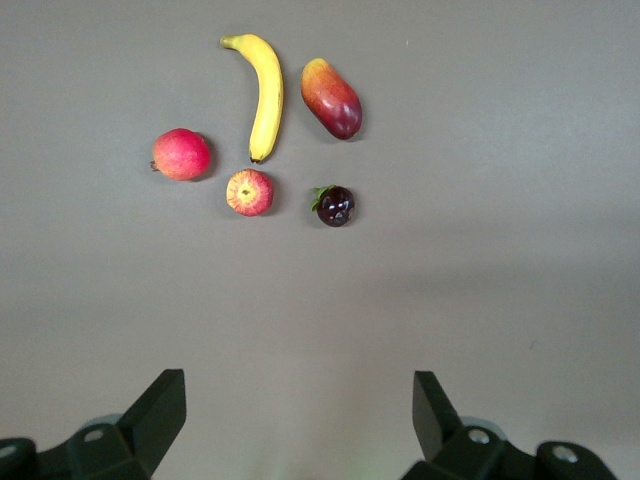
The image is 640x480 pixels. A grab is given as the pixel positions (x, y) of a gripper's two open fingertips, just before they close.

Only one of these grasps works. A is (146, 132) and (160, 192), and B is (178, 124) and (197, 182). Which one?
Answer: B

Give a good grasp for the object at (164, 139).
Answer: [[179, 185], [187, 124]]

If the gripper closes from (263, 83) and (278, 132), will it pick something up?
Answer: No

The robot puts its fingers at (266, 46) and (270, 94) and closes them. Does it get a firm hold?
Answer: No

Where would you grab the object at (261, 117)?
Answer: [[255, 97], [291, 87]]

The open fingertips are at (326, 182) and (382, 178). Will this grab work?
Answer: No

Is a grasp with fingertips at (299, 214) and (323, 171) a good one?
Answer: No

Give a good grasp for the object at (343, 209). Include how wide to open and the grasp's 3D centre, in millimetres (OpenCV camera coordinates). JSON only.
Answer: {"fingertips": [[305, 207], [360, 202]], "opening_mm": 85, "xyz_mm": [15, -60, 599]}

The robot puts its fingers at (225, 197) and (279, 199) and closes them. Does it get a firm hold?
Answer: Yes

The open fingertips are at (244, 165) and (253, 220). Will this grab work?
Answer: Yes

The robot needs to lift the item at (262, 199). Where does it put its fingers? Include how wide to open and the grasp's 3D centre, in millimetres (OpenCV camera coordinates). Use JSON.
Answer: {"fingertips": [[248, 163], [256, 221]], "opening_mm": 87, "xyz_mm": [-107, -78, 586]}

